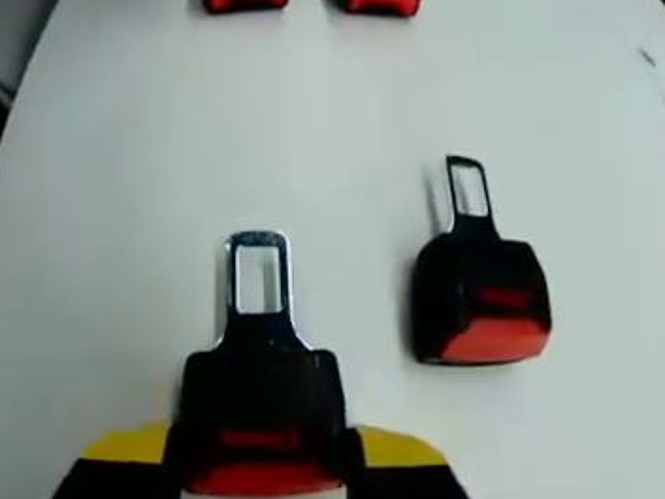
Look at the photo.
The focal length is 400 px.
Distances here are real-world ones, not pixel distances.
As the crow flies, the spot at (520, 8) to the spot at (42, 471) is 44.0 cm.
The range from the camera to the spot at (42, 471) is 9.9 cm.
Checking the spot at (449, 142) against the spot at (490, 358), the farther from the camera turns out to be the spot at (449, 142).
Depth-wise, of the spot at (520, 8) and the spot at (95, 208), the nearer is the spot at (95, 208).
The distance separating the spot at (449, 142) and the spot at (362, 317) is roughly 10.0 cm.
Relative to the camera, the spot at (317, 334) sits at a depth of 14.2 cm.
